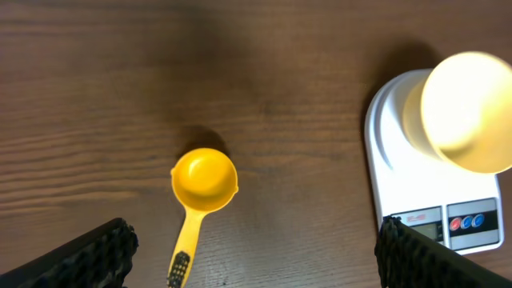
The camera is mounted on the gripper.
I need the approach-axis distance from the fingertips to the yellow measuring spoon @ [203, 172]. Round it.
Approximately 18 cm.
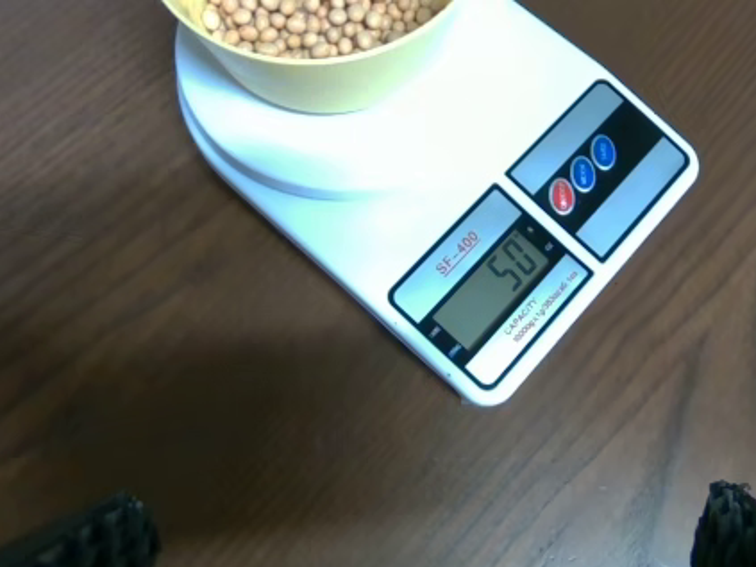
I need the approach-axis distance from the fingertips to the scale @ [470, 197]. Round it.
Approximately 17 cm.
